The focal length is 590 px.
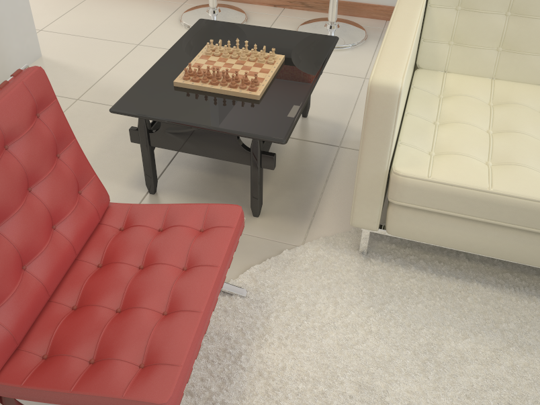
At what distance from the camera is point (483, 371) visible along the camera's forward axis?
6.09ft

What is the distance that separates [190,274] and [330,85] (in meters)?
1.89

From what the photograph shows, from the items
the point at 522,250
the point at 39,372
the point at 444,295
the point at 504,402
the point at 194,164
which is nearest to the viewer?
the point at 39,372

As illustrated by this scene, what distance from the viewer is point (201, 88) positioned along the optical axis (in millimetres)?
2320

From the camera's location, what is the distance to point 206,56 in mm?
2511

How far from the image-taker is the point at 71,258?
5.58 feet

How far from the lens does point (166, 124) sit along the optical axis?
223 cm

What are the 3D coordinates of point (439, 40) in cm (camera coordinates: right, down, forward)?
(67, -65, 237)

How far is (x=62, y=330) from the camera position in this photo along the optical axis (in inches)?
60.3

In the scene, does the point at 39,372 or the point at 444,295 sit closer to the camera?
the point at 39,372

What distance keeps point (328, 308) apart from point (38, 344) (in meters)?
0.94

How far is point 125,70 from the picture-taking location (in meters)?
3.32

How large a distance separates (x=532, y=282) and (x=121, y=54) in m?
2.53

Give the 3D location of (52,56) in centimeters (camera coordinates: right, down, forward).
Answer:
(-129, -87, 345)

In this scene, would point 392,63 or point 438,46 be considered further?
point 438,46

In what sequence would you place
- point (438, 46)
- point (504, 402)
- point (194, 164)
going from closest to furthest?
point (504, 402), point (438, 46), point (194, 164)

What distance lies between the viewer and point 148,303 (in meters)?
1.56

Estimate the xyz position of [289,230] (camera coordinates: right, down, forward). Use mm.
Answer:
(76, 109, 2332)

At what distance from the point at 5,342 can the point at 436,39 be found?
1885mm

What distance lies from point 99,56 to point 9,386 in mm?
2451

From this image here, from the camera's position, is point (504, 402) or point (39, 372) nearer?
point (39, 372)

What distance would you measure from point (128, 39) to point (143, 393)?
2.79m

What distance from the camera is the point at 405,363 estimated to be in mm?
1876
